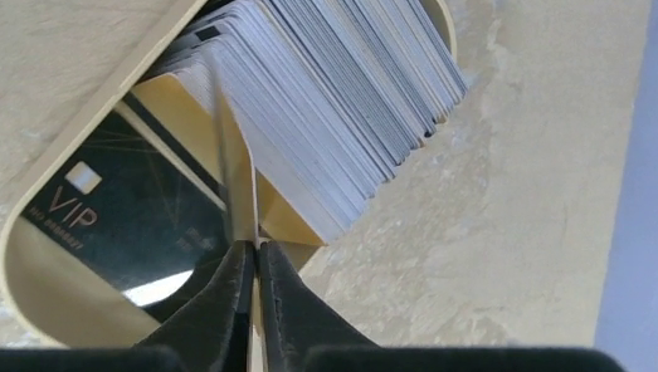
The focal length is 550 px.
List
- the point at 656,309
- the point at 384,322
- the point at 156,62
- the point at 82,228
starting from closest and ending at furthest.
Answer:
the point at 156,62, the point at 82,228, the point at 384,322, the point at 656,309

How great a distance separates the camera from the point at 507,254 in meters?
0.336

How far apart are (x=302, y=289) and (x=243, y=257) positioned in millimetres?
24

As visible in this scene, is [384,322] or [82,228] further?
[384,322]

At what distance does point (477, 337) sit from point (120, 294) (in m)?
0.220

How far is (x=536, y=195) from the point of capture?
0.333 m

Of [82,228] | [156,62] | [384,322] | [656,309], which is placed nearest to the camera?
[156,62]

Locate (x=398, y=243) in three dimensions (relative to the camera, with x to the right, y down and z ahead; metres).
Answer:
(0.035, 0.030, 0.295)

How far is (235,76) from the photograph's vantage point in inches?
6.70

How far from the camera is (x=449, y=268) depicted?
318mm

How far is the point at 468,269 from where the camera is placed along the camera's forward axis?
0.324m

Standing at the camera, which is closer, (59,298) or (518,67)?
(59,298)

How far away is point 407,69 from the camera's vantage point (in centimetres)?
20.2

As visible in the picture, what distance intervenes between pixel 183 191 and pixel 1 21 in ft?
0.303

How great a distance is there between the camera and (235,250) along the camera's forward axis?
13.2 centimetres

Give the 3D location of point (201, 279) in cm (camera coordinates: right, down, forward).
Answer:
(-5.7, 4.2, 23.9)

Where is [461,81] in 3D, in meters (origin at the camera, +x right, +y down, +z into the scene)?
(0.049, -0.040, 0.216)

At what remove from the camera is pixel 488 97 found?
0.296 meters

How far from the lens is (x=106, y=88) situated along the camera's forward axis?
0.199 m

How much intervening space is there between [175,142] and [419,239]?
0.147 metres

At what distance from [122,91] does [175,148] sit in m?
0.037

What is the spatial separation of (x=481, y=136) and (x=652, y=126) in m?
0.133
